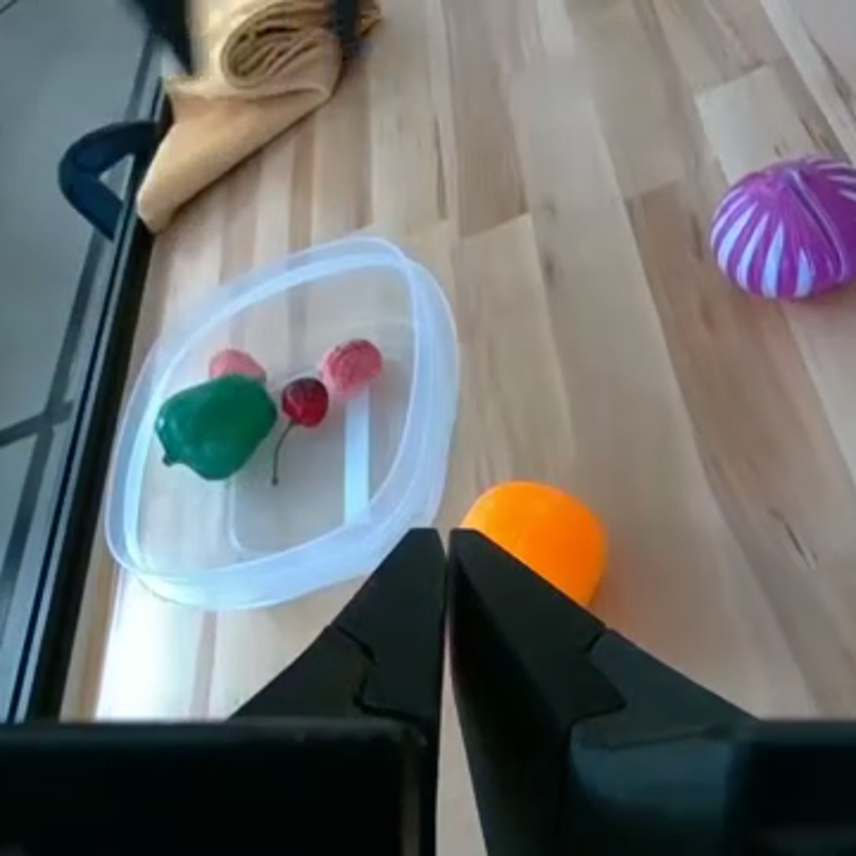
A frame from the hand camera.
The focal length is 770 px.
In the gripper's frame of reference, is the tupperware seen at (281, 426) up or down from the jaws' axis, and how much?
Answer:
Down by 7.4 cm
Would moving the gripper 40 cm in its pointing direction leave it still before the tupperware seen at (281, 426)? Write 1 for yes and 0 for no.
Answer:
0
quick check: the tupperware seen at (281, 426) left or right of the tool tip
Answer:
Left
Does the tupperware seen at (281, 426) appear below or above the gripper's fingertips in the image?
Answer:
Above
